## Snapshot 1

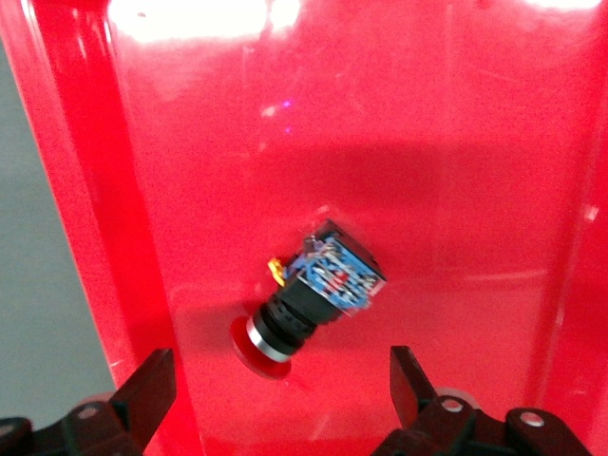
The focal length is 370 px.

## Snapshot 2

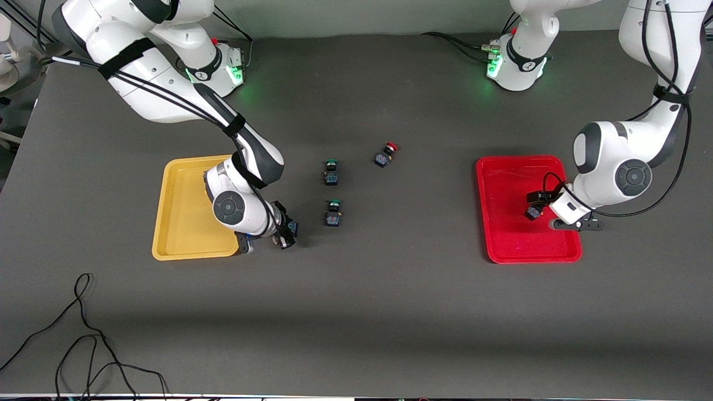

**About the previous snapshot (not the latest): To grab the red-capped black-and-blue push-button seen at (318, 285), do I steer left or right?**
right

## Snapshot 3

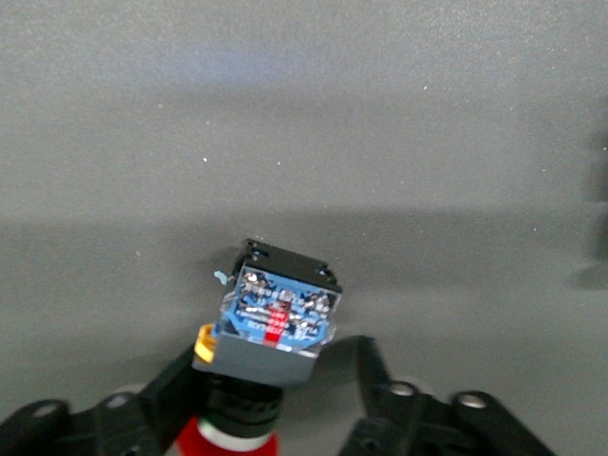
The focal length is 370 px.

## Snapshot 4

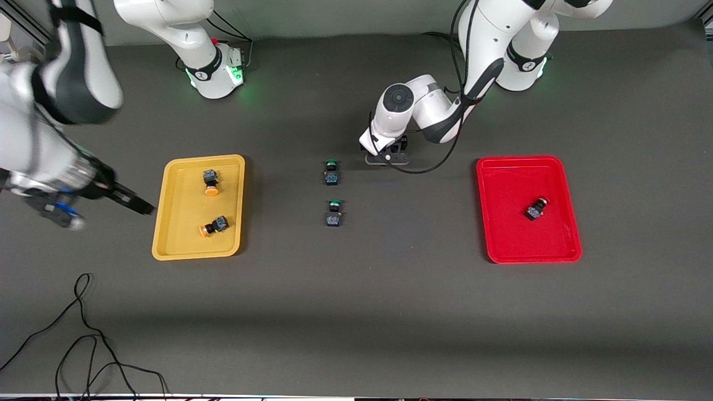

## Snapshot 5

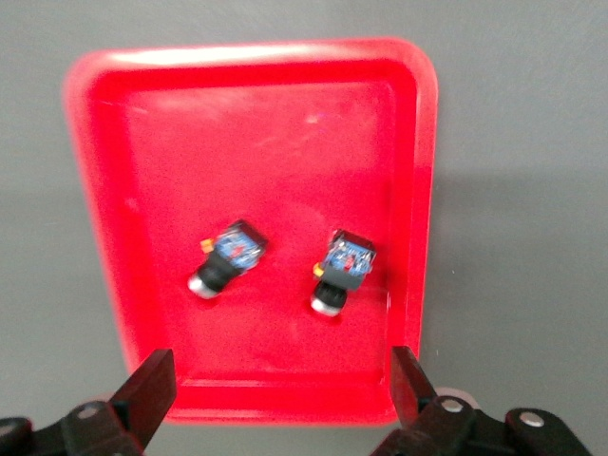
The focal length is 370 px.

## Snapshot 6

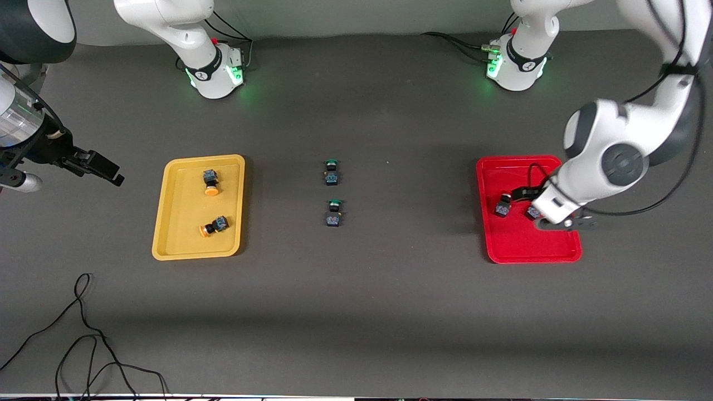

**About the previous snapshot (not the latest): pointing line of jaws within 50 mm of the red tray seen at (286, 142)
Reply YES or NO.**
NO

